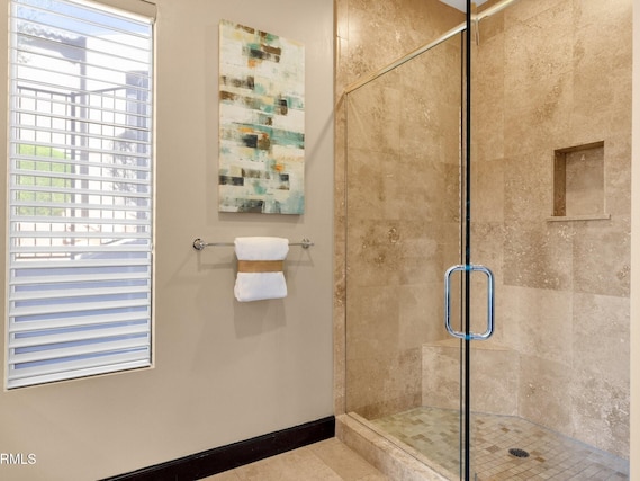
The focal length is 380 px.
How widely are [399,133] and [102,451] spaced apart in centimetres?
196

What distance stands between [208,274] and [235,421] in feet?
2.39

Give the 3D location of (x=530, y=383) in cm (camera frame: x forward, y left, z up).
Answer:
(225, -123, -83)

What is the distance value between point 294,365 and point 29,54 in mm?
1762

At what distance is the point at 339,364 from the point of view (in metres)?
2.16

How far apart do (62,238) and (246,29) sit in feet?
4.08

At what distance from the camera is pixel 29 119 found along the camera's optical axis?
1434mm

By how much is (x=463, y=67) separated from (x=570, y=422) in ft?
6.19

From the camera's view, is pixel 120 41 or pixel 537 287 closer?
pixel 120 41

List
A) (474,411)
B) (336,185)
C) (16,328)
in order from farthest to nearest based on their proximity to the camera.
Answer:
(336,185), (474,411), (16,328)

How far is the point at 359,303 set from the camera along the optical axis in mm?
2116

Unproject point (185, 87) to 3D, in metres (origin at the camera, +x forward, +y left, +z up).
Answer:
(1.70, 0.60, 0.68)

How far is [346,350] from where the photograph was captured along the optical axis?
218cm

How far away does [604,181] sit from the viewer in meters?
2.01

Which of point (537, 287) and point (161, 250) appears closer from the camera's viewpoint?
point (161, 250)

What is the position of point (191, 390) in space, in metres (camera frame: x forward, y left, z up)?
(1.73, 0.58, -0.68)

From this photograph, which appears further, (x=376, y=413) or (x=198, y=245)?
(x=376, y=413)

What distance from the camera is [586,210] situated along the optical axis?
2102mm

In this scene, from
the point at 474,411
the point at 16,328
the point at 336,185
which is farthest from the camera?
the point at 336,185

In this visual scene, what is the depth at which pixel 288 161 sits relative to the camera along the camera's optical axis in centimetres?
195

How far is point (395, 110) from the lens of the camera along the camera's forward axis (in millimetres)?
1976

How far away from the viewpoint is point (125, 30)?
1592mm

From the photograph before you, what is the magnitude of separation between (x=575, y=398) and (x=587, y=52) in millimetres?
1822
